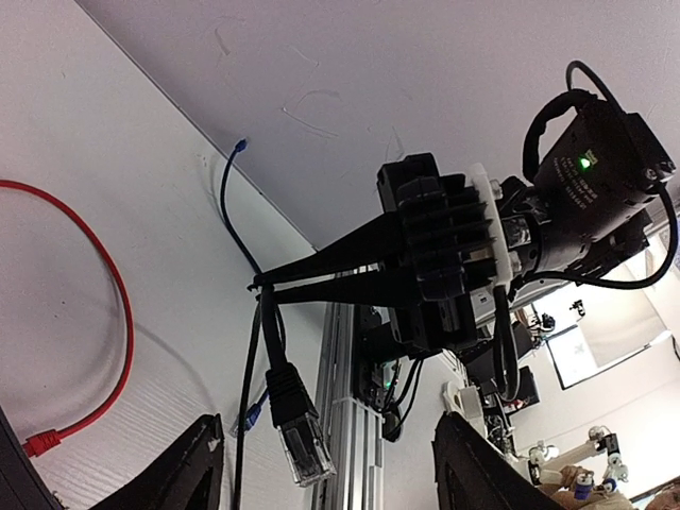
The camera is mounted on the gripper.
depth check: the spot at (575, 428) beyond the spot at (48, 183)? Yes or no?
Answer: yes
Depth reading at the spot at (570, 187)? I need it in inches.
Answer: around 5.8 inches
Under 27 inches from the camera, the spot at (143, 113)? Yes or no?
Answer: yes
